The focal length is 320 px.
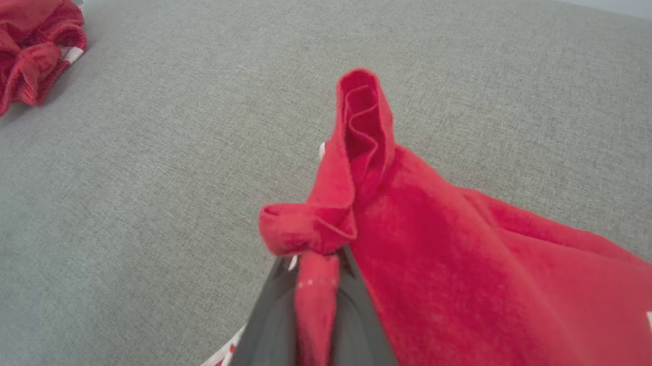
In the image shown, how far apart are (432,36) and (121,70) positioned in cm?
26.5

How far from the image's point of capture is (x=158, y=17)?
0.334m

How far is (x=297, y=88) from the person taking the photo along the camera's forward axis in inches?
9.17

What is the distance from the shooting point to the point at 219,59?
0.877ft

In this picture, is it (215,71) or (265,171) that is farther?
(215,71)

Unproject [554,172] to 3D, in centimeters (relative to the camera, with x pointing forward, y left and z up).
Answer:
(16.6, -12.2, 0.6)

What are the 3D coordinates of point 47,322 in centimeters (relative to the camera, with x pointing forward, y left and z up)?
(18.0, 17.5, -8.7)

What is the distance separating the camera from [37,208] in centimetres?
22.6

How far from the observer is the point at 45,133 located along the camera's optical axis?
26.4 cm

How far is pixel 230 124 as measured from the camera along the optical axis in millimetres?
224

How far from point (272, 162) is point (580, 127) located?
0.596 feet

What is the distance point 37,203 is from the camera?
22.8 centimetres

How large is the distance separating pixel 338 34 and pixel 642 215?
22.9cm

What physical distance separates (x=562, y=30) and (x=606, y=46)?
3.1cm

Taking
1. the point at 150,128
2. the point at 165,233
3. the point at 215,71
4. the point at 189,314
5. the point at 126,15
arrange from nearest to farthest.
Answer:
the point at 189,314
the point at 165,233
the point at 150,128
the point at 215,71
the point at 126,15

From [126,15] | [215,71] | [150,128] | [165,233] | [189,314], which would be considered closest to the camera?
[189,314]

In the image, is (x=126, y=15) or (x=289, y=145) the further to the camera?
(x=126, y=15)

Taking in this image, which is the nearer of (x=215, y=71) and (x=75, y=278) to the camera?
(x=75, y=278)

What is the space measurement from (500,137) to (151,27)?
330 millimetres

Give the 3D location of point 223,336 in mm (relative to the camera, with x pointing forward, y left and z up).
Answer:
(153, 53, -79)

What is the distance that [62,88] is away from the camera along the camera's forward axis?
29.3cm

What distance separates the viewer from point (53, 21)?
0.315m

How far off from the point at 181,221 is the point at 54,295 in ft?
0.322
